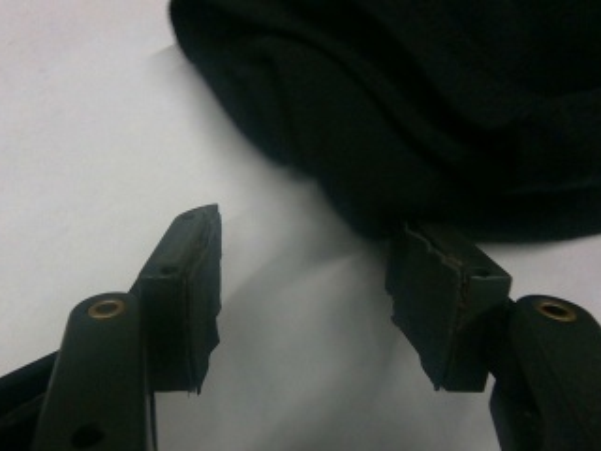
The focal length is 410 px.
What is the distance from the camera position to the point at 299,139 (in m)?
0.099

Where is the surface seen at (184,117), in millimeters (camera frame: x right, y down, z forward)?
(-44, -41, 150)

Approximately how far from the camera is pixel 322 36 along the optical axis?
0.101 metres

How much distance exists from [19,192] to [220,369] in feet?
0.318

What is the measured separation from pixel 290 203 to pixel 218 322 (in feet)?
0.139

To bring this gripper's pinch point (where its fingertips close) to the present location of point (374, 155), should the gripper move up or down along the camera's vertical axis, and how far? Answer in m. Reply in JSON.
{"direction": "up", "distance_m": 0.023}

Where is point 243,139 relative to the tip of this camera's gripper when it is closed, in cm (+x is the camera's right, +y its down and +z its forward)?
(-2.1, -3.8, 2.9)

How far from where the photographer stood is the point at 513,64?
0.097 m

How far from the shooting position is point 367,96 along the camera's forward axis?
9.7 cm

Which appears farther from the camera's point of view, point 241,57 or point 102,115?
point 102,115

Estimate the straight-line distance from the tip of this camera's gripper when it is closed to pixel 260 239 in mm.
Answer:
16

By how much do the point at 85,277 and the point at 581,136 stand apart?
130 mm

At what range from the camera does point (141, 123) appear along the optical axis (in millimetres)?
150

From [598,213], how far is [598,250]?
0.010 m

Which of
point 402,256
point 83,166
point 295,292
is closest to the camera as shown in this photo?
point 402,256

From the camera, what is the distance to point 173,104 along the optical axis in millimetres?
154

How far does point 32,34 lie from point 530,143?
213 mm

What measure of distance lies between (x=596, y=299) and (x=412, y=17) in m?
0.084

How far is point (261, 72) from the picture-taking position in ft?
0.354

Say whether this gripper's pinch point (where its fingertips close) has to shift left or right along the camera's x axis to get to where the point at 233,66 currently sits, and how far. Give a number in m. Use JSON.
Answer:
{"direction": "left", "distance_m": 0.020}

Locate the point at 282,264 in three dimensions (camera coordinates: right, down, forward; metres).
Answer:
(-0.005, 0.011, 0.118)

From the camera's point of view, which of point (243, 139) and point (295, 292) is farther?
point (243, 139)

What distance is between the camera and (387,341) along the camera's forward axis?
10.6 cm

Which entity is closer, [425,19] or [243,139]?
[425,19]

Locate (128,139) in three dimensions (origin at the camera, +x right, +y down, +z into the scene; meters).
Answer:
(-0.063, -0.031, 0.145)

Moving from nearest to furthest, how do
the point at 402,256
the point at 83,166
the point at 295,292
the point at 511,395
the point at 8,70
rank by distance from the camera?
1. the point at 511,395
2. the point at 402,256
3. the point at 295,292
4. the point at 83,166
5. the point at 8,70

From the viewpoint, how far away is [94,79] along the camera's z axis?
0.164 meters
